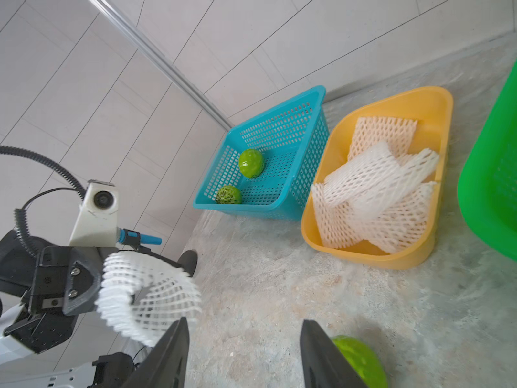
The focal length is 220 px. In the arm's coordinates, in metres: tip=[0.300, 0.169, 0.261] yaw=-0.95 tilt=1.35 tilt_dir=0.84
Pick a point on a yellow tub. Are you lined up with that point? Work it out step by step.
Yellow tub: pixel (424, 104)
Going straight down, the gripper lands: below the picture
Gap right in the picture ~ 0.170 m
Gap up in the picture ~ 0.288 m
Picture right, in the arm's axes = (cos(yaw), sin(yaw)) = (cos(-0.95), sin(-0.95)) = (0.582, -0.813)
Picture up, in the arm's axes = (-sin(yaw), cos(yaw)) = (0.813, 0.582)
Move = gap right * picture right + gap up * picture up = 0.170 * (0.582, -0.813) + 0.288 * (0.813, 0.582) = (0.333, 0.029) m
New position = tip + move = (0.300, 0.169) + (0.333, 0.029) = (0.633, 0.198) m
Length of the move = sqrt(0.333**2 + 0.029**2) = 0.334 m
Lined up (within 0.02 m)? 0.334 >= 0.02, so no
